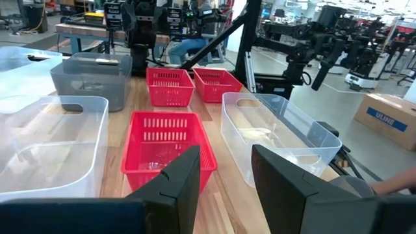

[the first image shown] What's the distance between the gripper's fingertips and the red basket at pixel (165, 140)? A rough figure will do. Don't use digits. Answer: two hundred ninety-five millimetres
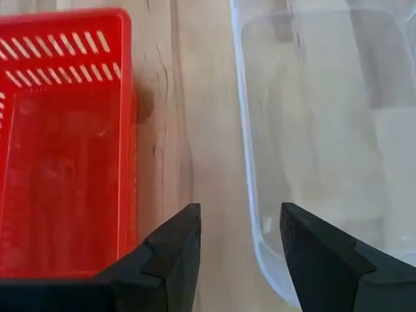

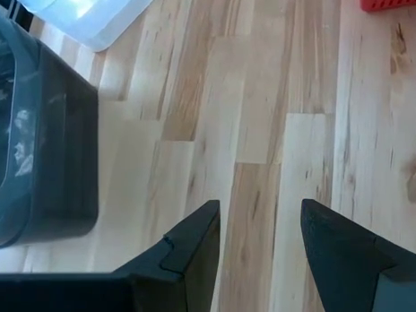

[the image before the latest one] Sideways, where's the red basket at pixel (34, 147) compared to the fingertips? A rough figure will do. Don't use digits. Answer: one hundred thirty-five millimetres to the left
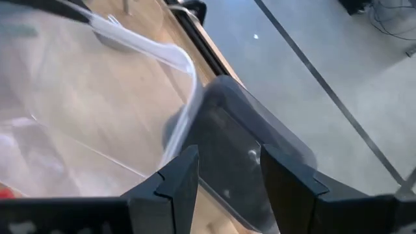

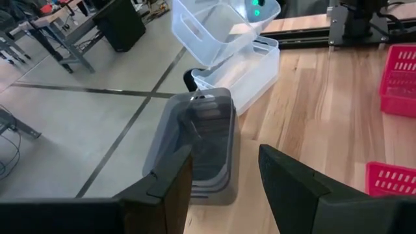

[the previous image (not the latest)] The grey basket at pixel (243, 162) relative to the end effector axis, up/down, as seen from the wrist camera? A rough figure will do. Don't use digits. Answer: one hundred sixty-three millimetres down
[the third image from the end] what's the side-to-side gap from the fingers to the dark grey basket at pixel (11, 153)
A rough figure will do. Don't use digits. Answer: one hundred eighty-one millimetres to the left
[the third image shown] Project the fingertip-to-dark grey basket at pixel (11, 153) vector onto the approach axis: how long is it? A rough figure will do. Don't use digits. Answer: one hundred nine millimetres
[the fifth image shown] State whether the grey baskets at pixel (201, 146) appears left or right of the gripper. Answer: left
